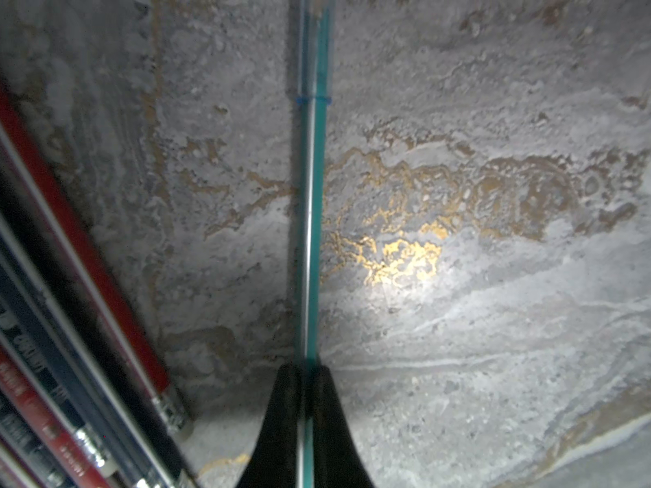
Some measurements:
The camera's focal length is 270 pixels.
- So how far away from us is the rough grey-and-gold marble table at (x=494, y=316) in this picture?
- 10.2 centimetres from the camera.
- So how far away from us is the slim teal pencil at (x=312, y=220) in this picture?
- 8.5 centimetres from the camera.
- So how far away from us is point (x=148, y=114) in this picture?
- 7.7 centimetres from the camera.
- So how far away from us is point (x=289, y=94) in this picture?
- 8.0 centimetres from the camera.
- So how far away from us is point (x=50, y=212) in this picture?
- 7.4 centimetres from the camera.
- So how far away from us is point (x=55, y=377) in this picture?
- 8.4 centimetres from the camera.
